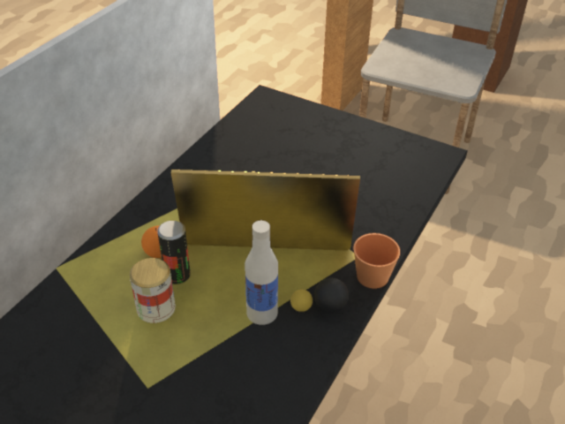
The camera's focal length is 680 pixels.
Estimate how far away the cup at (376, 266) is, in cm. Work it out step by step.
Physical span ≈ 10.9 cm
Edge pixels: (376, 233), (376, 287)
Span in pixels = 287 − 233 = 54 px
Distance from the camera = focal length × physical span / span in pixels = 680 × 10.9 / 54 = 137.3 cm
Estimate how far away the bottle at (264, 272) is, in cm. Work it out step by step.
Physical span ≈ 5.7 cm
Edge pixels: (245, 272), (277, 272)
Span in pixels = 277 − 245 = 32 px
Distance from the camera = focal length × physical span / span in pixels = 680 × 5.7 / 32 = 121.1 cm
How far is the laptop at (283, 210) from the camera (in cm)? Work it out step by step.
Physical span ≈ 35.6 cm
Edge pixels: (177, 207), (355, 213)
Span in pixels = √((355 − 177)² + (213 − 207)²) = 178 px
Distance from the camera = focal length × physical span / span in pixels = 680 × 35.6 / 178 = 136.0 cm
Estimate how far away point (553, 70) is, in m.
3.474
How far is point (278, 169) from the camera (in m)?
1.651
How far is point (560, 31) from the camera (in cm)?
378.4
